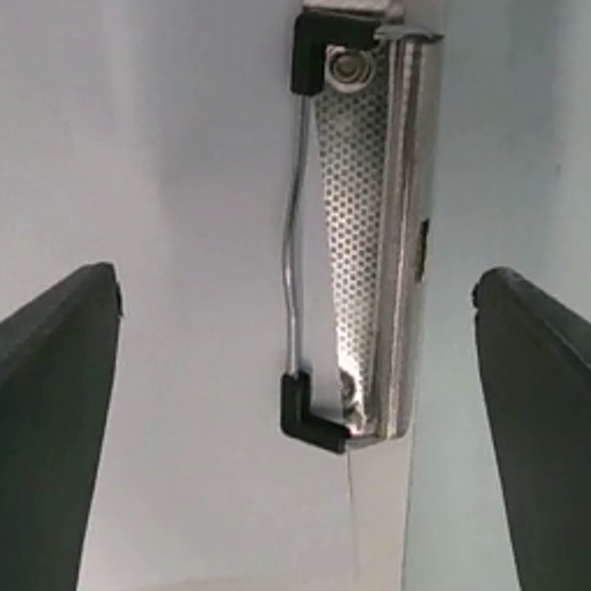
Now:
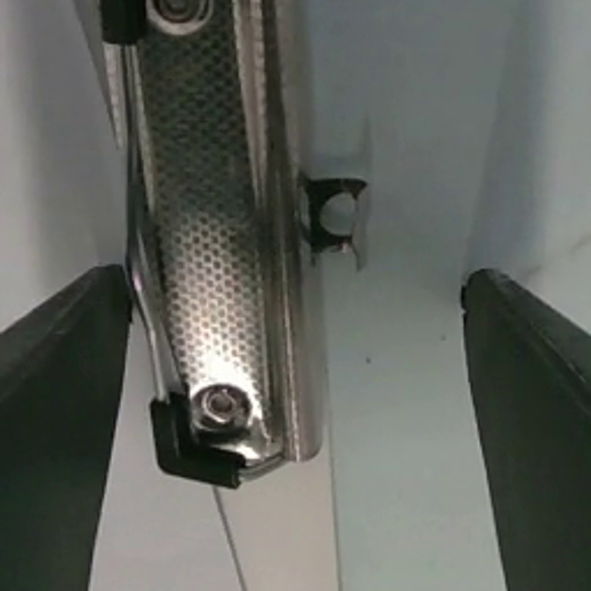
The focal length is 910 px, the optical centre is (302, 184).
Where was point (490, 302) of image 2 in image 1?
on the gripper
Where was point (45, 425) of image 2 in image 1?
on the gripper
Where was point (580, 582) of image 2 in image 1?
on the gripper
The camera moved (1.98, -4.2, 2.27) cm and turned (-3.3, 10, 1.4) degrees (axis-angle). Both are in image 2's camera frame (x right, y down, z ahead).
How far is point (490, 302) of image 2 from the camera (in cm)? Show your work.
Same point in image 1: it moves with the camera, so can't triangulate
Depth by eye ≈ 13.0 cm
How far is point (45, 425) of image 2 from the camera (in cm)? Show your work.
Same point in image 1: it moves with the camera, so can't triangulate
Depth by eye ≈ 10.1 cm
